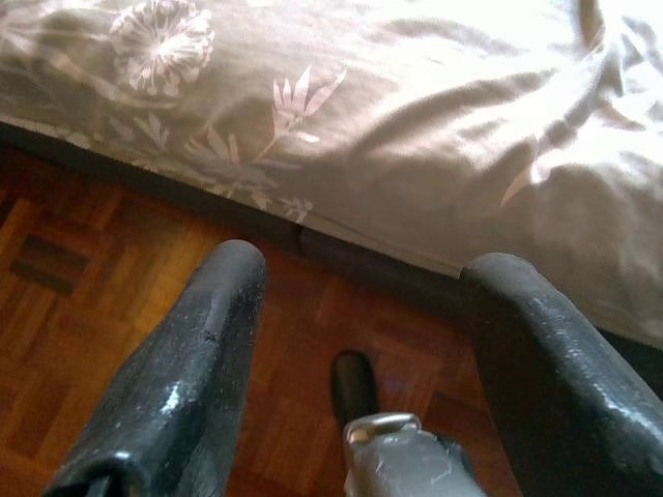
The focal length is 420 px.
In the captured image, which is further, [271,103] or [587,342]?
[271,103]

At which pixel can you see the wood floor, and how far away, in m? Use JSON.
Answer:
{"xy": [94, 311], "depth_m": 0.733}

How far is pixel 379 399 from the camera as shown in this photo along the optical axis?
689 millimetres

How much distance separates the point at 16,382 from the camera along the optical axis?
71.2cm

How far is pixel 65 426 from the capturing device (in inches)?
27.34

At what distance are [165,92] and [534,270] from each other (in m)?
0.34

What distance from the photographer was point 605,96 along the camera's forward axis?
309 mm

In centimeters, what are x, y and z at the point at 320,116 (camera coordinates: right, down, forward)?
(-1.3, -10.3, 32.5)

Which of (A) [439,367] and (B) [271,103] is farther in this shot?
(A) [439,367]

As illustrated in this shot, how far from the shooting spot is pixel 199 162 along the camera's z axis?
1.294 ft

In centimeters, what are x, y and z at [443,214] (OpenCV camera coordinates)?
(8.8, -2.7, 34.1)

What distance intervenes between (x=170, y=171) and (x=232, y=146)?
0.15 metres

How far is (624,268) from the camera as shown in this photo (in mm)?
326

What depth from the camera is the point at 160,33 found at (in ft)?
1.11

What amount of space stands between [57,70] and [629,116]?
1.530 feet

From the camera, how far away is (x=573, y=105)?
30.7 cm

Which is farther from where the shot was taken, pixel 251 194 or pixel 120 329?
pixel 120 329

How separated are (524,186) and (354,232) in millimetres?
185
